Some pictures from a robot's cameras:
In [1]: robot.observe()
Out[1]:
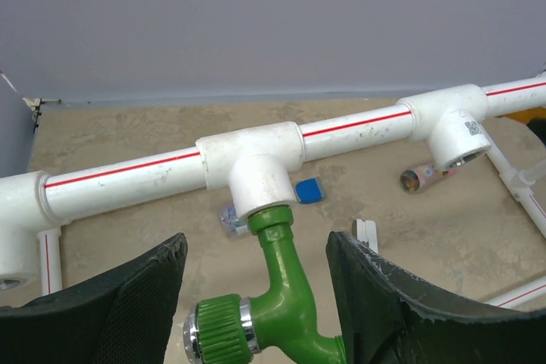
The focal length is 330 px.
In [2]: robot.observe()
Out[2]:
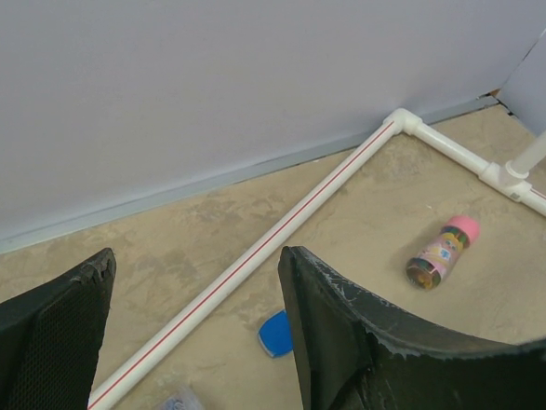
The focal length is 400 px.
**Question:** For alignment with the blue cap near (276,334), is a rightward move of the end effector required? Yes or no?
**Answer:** yes

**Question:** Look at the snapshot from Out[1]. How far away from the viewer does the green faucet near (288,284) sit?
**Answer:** The green faucet near (288,284) sits about 17.9 cm away.

